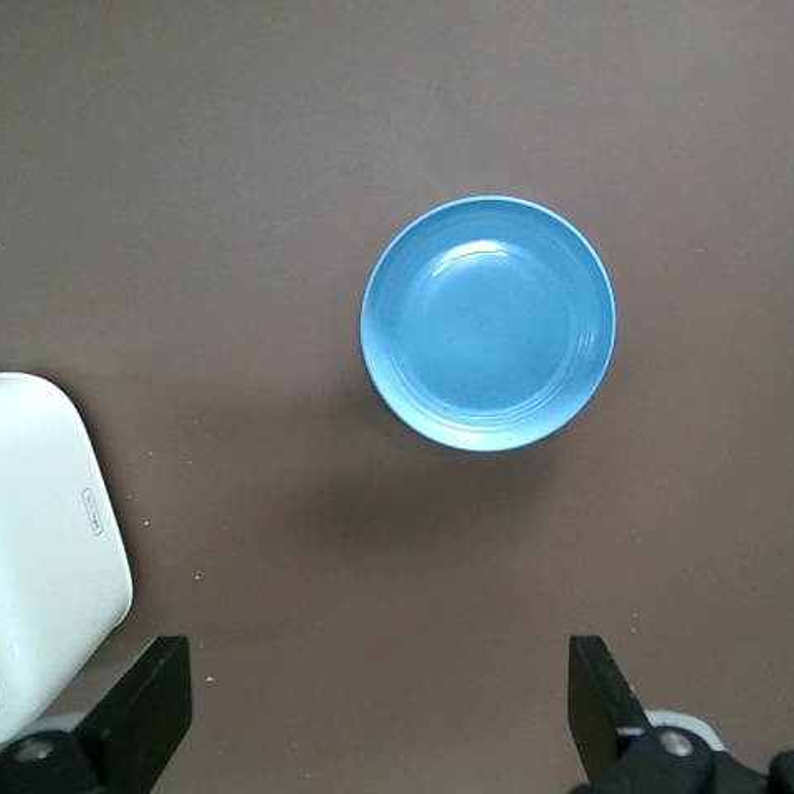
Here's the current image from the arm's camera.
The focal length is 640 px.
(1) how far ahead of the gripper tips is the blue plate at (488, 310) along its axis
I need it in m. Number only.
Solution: 0.361
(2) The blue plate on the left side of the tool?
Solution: nope
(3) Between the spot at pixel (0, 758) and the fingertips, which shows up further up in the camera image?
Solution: the fingertips
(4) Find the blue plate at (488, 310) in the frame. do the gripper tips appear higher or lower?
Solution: lower
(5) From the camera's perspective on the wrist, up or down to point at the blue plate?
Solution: up
